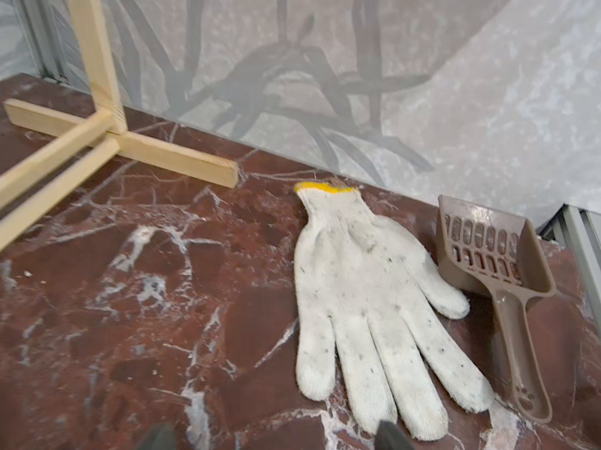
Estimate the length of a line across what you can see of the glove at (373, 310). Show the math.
True span ≈ 13.6 cm
Edge pixels: (299, 312), (468, 309)
Span in the image = √((468 − 299)² + (312 − 309)²) = 169 px
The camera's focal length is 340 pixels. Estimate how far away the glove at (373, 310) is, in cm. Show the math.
Depth = focal length × true span / span in the image = 340 × 13.6 / 169 = 27.4 cm
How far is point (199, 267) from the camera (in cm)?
28.2
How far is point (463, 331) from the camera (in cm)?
26.5
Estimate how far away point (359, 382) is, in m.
0.223
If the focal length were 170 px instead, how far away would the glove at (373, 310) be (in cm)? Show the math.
Depth = focal length × true span / span in the image = 170 × 13.6 / 169 = 13.7 cm
